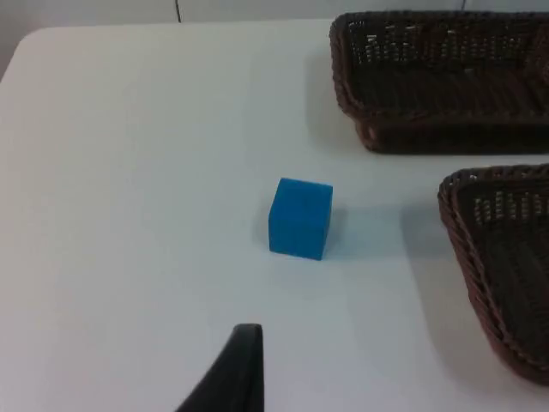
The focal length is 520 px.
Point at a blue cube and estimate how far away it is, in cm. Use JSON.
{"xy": [300, 219], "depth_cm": 44.7}
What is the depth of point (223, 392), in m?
0.088
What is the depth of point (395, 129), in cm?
50.3
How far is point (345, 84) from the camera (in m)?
0.525
